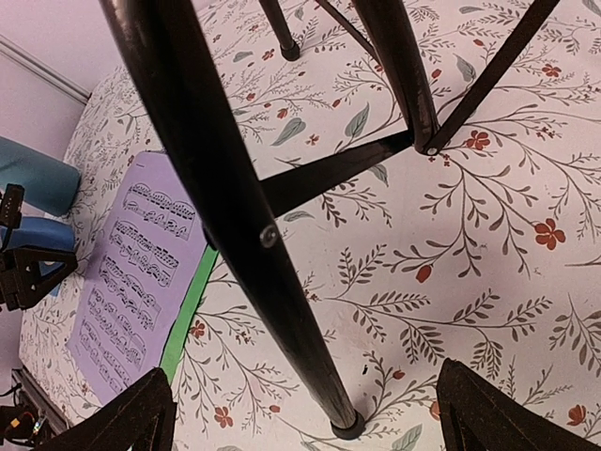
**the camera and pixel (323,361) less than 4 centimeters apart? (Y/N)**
N.

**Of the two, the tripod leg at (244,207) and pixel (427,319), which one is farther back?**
Pixel (427,319).

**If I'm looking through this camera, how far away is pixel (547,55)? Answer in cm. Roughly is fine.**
17 centimeters.

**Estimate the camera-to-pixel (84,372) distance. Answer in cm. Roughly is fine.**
31 centimeters.

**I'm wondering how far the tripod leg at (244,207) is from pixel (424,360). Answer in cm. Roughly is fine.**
15 centimeters.

